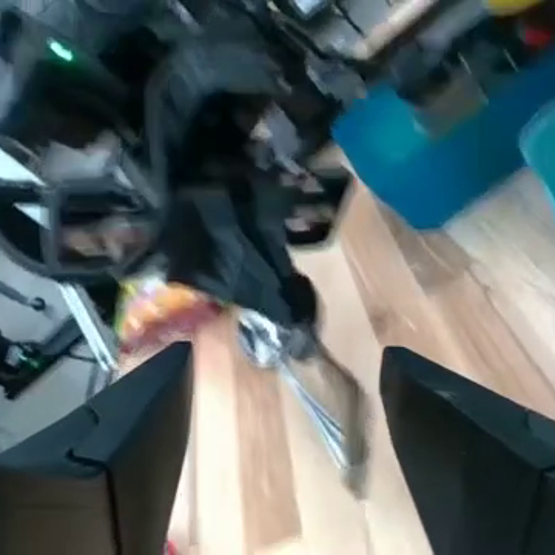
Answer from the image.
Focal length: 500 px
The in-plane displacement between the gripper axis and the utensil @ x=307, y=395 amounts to 1.4 inches to the right and 6.0 inches down.
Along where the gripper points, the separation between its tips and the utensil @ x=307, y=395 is 8.6 inches.
